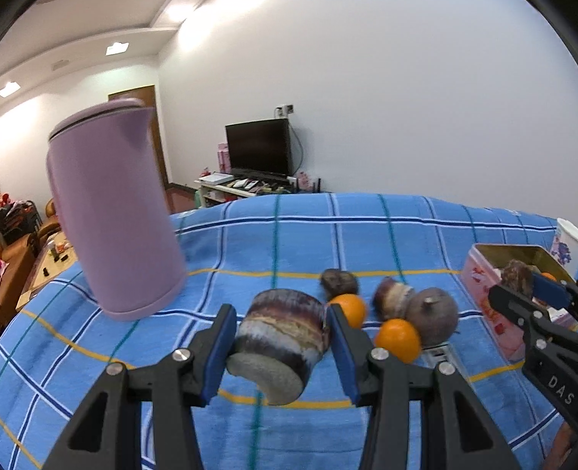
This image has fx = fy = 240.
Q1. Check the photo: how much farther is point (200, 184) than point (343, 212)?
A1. 188.0 cm

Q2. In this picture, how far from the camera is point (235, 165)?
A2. 212.8 cm

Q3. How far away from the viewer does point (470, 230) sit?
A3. 29.0 cm

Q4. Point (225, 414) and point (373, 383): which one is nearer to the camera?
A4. Point (373, 383)

